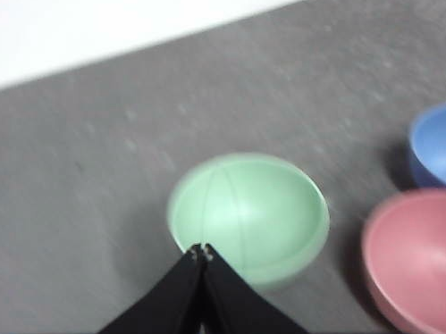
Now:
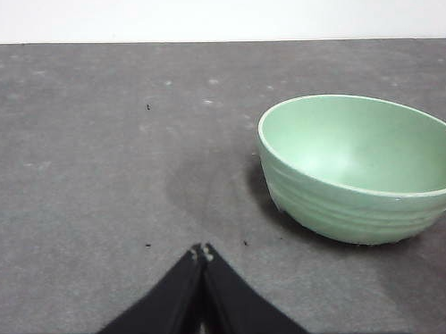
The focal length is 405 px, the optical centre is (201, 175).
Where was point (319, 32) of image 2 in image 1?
[218, 16]
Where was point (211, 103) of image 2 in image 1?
[134, 146]
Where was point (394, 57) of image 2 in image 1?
[288, 35]
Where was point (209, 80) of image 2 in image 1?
[127, 114]
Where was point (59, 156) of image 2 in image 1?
[18, 252]
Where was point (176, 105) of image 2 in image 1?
[104, 158]
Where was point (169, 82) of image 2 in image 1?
[91, 127]
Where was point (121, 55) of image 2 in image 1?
[38, 98]
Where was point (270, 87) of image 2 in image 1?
[182, 109]
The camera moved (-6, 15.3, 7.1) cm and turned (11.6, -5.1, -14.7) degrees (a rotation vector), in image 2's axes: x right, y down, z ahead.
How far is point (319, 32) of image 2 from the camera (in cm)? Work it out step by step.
In image 1: (218, 16)
Lens distortion: small
Without the rotation = (218, 16) rotated by (-11.6, 5.1, 14.7) degrees = (280, 116)
Disparity in y = 116 - 32 = 84 px
Pixels from centre = 116 - 175 = -59 px
Depth = (focal length * move down - pixels from centre * move ahead) / disparity = (405 * 15.3 - (-59) * 7.1) / 84 = (6196.5 - (-418.9)) / 84 = 6615.4 / 84 = 78.8 cm
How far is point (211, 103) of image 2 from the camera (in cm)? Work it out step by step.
In image 1: (134, 146)
Lens distortion: small
Without the rotation = (134, 146) rotated by (-11.6, 5.1, 14.7) degrees = (169, 216)
Disparity in y = 216 - 103 = 113 px
Pixels from centre = 216 - 175 = 41 px
Depth = (focal length * move down - pixels from centre * move ahead) / disparity = (405 * 15.3 - 41 * 7.1) / 113 = (6196.5 - 291.1) / 113 = 5905.4 / 113 = 52.3 cm
